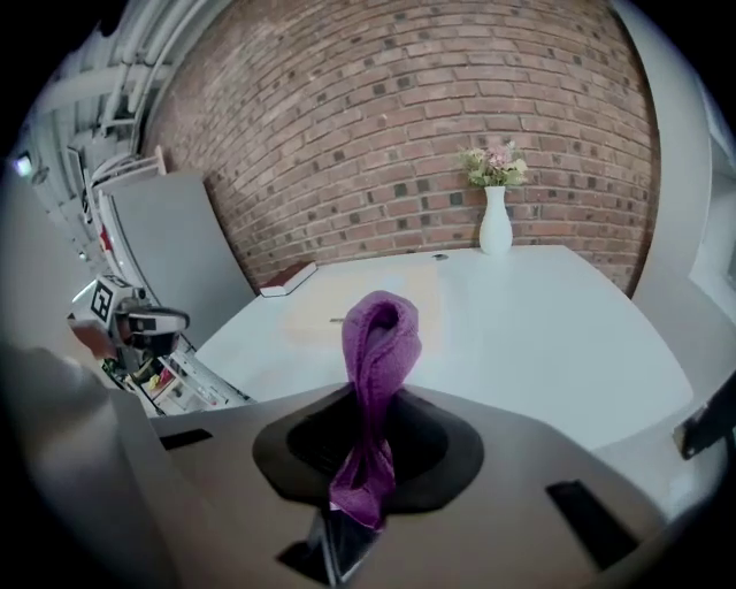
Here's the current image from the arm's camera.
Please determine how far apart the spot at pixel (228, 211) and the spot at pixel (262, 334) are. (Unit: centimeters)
89.0 centimetres

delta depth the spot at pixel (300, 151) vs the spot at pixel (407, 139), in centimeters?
9.7 centimetres

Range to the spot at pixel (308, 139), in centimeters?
50.7 centimetres

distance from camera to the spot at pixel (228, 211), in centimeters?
79.6 centimetres

